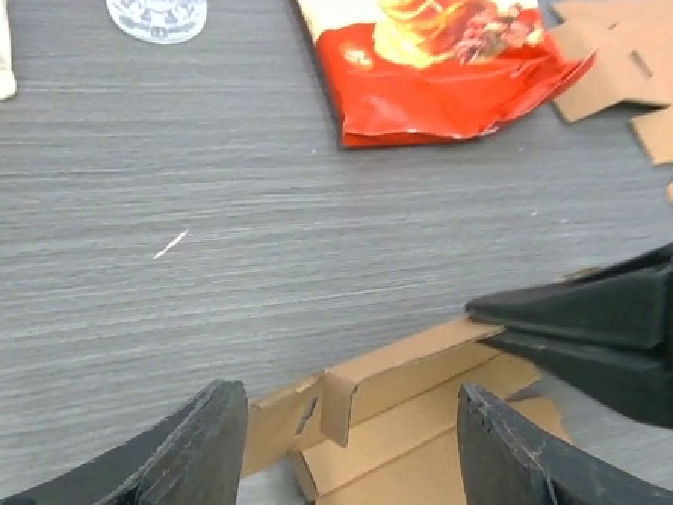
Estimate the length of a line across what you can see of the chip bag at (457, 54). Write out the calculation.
Physical span ≈ 17.6 cm
Edges: (316, 54), (558, 54)
Apparent span = 558 − 316 = 242 px
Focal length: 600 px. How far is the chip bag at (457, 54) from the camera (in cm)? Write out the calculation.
Distance from the camera = focal length × physical span ÷ apparent span = 600 × 17.6 ÷ 242 = 43.6 cm
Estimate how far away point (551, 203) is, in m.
0.41
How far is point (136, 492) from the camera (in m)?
0.08
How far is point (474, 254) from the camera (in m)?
0.37
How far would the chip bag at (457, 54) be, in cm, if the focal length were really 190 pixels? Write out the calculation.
Distance from the camera = focal length × physical span ÷ apparent span = 190 × 17.6 ÷ 242 = 13.8 cm
